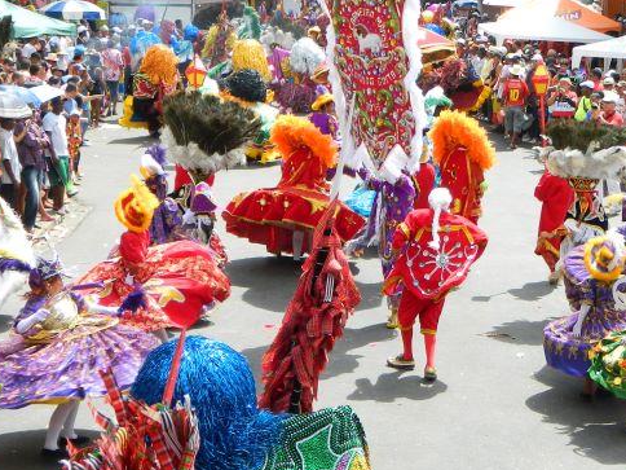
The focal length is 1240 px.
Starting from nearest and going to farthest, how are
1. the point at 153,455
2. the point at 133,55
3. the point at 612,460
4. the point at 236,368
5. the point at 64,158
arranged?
the point at 153,455 < the point at 236,368 < the point at 612,460 < the point at 64,158 < the point at 133,55

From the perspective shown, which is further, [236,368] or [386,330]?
[386,330]

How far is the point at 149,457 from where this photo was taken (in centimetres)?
348

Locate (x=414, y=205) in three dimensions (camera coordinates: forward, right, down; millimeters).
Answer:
(12617, 1034, -301)

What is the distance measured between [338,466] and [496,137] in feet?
74.2

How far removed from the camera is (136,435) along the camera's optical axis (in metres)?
3.49

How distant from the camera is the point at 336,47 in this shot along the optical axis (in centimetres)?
1331

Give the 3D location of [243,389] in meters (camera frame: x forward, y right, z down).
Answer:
(4.14, -0.23, 0.52)

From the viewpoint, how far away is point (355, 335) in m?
11.8

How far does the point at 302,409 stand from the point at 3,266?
2.99 meters

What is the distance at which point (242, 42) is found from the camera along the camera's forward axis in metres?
25.1

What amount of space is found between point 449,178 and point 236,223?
2.73 metres

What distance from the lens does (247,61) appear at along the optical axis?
24.4 meters

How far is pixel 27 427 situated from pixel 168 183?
442 centimetres

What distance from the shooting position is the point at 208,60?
28.6 meters

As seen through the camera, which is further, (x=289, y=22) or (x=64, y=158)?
(x=289, y=22)

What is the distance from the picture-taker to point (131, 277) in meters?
9.62

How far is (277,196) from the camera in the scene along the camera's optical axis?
14.1 m

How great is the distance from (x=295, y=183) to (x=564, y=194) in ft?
10.1

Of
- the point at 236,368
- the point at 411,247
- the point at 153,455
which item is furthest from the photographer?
the point at 411,247

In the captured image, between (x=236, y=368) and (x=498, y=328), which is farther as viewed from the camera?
(x=498, y=328)

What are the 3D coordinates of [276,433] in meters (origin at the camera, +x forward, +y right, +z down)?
(4.33, -0.13, 0.70)

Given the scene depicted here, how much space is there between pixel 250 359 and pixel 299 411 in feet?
13.8
